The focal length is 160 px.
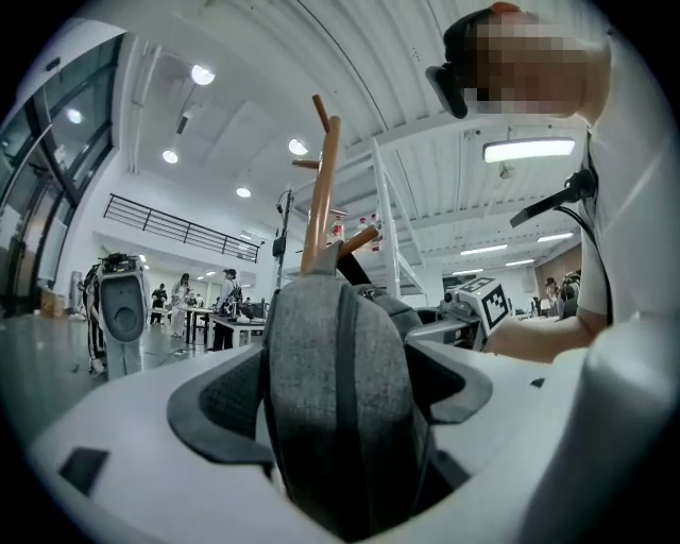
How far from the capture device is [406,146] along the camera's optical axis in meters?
1.405

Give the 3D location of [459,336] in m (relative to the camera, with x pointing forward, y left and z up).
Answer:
(0.189, -0.169, -0.094)

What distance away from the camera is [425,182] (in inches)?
75.37

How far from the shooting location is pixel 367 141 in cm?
133.8

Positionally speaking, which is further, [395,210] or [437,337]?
[395,210]

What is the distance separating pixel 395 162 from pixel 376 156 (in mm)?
1432

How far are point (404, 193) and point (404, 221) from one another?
1.520 metres

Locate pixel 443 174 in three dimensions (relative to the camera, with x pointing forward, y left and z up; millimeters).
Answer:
(1733, -1370, 1281)

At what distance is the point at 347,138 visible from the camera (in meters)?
1.355

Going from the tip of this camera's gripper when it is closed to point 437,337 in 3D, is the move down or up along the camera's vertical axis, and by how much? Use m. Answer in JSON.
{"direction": "down", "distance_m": 0.038}

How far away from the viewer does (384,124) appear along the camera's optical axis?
1.182m

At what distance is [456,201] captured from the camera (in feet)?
7.245

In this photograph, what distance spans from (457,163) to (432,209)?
1056mm

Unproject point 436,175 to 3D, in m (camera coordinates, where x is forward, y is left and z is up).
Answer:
(1.771, -1.273, 1.269)

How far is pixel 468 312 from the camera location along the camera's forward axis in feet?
0.670

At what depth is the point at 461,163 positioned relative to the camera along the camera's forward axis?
1.486 metres

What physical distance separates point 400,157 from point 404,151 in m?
0.099

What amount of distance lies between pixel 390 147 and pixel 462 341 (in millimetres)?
1707

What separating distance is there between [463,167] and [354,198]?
73.62 inches

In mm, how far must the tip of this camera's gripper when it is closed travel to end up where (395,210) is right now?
985

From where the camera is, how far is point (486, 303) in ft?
0.610
